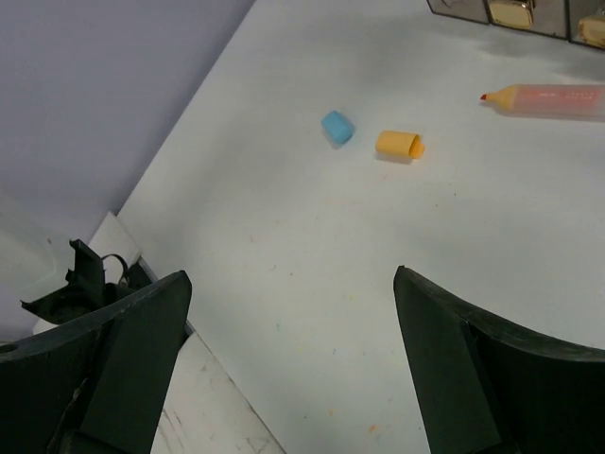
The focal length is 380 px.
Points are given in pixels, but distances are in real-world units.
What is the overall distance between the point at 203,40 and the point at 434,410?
73.8 cm

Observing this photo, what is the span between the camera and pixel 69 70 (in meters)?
0.583

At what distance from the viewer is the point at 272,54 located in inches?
22.88

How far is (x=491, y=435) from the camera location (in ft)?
0.239

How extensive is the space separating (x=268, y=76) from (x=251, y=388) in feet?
1.431

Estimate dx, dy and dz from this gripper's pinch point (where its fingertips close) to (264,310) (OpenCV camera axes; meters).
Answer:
(-0.037, 0.066, 0.244)

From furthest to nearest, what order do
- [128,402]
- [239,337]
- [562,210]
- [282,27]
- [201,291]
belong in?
[282,27] → [201,291] → [239,337] → [562,210] → [128,402]

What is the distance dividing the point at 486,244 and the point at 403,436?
156mm

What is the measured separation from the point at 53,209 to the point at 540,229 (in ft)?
2.363

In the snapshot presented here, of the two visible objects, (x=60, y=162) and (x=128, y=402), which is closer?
(x=128, y=402)

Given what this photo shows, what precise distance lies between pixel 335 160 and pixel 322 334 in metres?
0.189

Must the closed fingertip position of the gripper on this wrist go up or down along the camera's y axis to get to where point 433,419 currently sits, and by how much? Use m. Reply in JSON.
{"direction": "down", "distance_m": 0.035}

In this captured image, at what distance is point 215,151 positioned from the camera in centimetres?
57.1

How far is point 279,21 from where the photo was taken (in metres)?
0.610

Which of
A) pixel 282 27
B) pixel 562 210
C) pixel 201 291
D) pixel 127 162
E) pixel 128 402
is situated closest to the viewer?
pixel 128 402

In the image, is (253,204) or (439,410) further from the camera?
(253,204)

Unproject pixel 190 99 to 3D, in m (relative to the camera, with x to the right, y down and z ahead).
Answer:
(-0.218, -0.249, 0.713)

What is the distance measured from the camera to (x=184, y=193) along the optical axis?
0.576m

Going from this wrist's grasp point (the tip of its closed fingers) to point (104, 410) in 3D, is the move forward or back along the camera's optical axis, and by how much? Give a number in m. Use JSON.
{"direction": "back", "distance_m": 0.063}

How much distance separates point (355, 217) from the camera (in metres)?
0.370

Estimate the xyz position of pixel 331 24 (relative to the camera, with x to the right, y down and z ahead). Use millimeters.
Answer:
(38, -290, 522)

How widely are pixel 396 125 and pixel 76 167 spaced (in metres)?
0.556

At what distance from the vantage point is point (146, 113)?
676mm

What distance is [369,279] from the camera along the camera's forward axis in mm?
335

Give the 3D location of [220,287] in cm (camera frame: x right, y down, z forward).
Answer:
(-10.0, 6.8, 44.6)

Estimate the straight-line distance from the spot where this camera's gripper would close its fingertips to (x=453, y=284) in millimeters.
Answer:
188

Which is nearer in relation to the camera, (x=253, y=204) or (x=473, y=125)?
(x=473, y=125)
